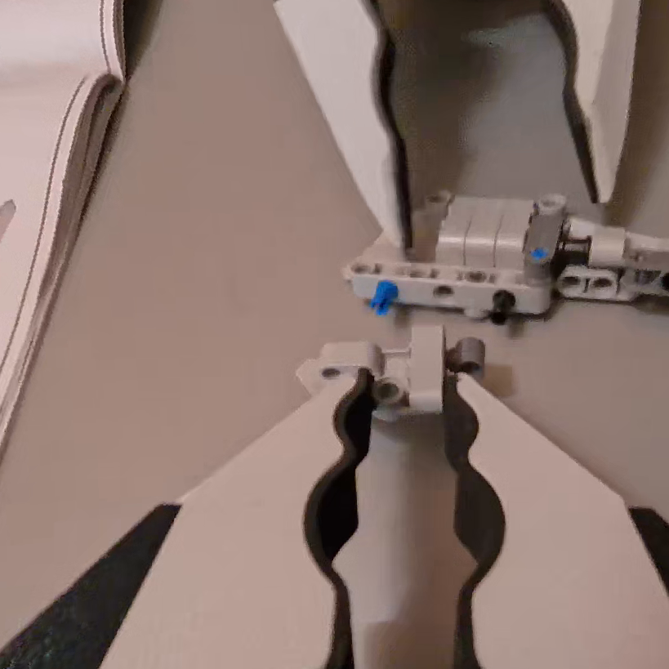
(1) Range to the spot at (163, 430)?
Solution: 7.7 in from the camera.
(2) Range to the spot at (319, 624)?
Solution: 2.9 in from the camera.
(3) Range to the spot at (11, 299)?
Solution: 9.2 in from the camera.
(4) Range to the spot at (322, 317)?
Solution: 7.8 in from the camera.
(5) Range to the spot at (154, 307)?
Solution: 8.6 in from the camera.
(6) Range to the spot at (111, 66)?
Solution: 10.8 in from the camera.
